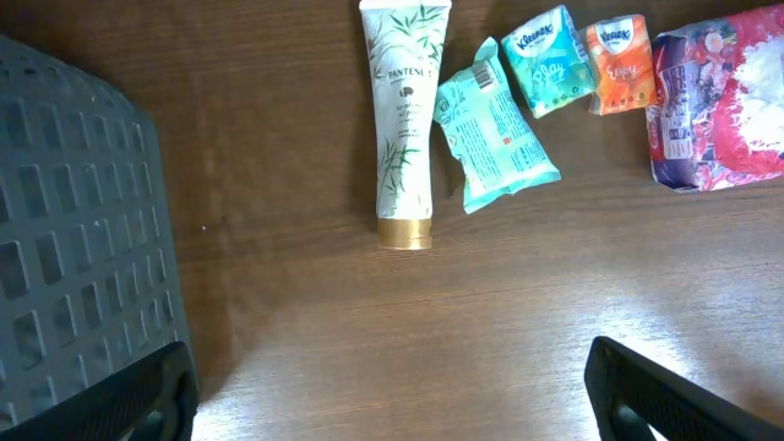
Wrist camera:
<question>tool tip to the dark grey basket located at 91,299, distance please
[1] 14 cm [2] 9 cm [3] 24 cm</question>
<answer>3</answer>
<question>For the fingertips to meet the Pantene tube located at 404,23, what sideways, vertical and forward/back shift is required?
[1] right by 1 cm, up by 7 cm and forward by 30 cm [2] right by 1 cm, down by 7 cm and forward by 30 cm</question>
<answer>1</answer>
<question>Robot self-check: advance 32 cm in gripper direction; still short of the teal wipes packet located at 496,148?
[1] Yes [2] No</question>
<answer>2</answer>
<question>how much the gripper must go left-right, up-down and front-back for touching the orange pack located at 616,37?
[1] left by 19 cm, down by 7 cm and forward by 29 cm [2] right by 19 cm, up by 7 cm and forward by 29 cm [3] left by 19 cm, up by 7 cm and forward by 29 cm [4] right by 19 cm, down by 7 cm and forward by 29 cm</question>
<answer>2</answer>
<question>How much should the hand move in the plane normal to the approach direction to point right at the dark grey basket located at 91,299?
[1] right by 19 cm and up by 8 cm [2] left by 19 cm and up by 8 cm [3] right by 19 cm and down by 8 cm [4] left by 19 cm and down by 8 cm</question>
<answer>4</answer>
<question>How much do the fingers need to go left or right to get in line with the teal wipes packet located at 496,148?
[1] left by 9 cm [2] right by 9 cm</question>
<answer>2</answer>
